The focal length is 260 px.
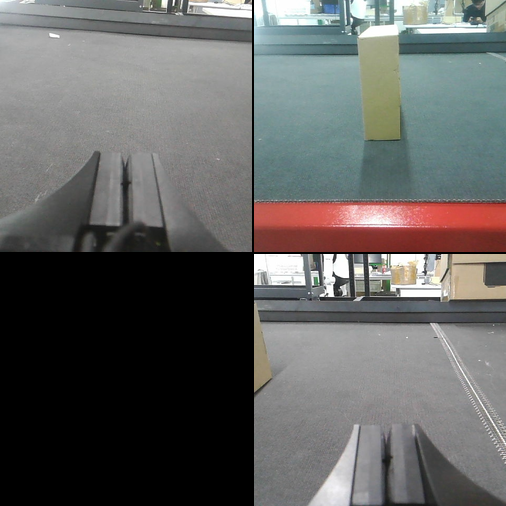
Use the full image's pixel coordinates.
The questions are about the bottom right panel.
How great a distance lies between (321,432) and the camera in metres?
0.36

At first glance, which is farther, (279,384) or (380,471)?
(279,384)

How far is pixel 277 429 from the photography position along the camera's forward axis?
372mm

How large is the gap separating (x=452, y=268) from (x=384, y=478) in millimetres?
951

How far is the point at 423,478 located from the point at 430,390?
40.9 centimetres

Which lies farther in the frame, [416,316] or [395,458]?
[416,316]

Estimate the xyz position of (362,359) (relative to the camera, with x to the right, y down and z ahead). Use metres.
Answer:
(-0.043, -0.050, 0.634)

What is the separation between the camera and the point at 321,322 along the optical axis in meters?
1.02

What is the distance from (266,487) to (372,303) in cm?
81.8

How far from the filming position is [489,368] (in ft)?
1.87

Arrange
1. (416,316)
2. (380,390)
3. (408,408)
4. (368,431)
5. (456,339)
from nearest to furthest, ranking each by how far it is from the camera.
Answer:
(368,431)
(408,408)
(380,390)
(456,339)
(416,316)

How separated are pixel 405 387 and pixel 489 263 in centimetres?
65.7

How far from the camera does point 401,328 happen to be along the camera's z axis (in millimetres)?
910

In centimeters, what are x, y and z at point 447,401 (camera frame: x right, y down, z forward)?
(11.4, 3.6, 44.3)

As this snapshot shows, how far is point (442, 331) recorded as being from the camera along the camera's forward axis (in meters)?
0.85

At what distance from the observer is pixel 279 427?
0.38m

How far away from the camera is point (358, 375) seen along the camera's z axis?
1.800 feet

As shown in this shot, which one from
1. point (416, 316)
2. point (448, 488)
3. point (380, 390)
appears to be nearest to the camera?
point (448, 488)

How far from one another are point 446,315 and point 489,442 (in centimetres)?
70.8

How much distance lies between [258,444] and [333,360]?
1.054 feet

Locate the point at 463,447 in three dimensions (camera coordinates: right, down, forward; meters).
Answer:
(0.106, 0.086, 0.333)

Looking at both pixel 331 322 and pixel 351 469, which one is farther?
pixel 331 322

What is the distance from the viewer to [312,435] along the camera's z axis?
0.36 metres
